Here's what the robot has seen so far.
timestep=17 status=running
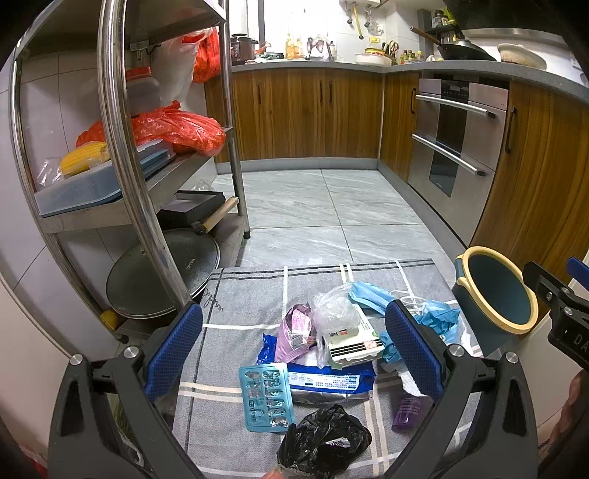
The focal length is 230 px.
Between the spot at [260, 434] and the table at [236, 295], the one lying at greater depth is the table at [236, 295].
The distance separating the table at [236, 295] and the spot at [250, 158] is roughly 1338 millimeters.
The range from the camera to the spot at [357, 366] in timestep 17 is 262 millimeters.
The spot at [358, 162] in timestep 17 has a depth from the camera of 1559 millimeters.
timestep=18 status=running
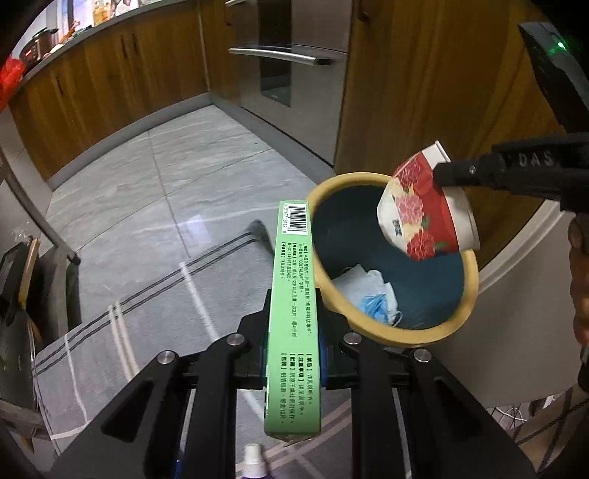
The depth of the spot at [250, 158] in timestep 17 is 1536 millimeters.
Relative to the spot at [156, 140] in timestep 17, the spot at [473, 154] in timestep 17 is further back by 253 millimeters.
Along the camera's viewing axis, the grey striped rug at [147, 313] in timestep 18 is 229 millimeters out.
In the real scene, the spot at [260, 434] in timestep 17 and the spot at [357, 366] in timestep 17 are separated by 160 millimeters, point to point.
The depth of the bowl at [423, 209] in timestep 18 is 153 millimeters.
